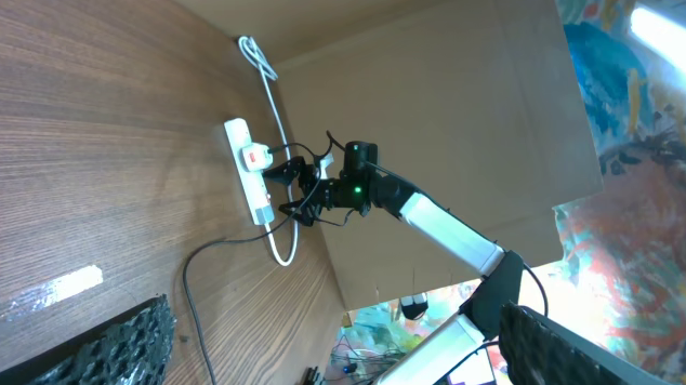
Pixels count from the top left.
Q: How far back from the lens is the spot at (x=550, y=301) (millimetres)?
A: 2417 millimetres.
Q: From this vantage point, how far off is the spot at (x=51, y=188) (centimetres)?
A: 30.4 centimetres.
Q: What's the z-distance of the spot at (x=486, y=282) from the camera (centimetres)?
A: 53.2 centimetres.
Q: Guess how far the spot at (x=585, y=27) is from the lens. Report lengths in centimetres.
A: 217.2 centimetres.
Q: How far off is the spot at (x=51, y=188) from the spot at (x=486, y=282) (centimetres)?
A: 54.5 centimetres.
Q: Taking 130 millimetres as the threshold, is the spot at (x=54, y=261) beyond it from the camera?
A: Yes.
